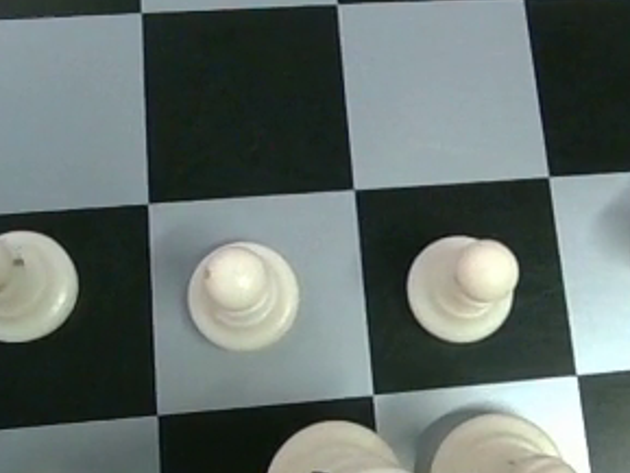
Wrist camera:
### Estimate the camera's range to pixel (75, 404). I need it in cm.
12.5 cm.

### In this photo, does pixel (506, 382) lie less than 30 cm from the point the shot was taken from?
Yes.

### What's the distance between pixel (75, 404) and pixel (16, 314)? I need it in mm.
16 mm.

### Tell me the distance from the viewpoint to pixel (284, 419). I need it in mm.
126 mm.

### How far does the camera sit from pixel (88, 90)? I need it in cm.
13.5 cm.

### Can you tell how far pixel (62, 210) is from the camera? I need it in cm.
13.1 cm.

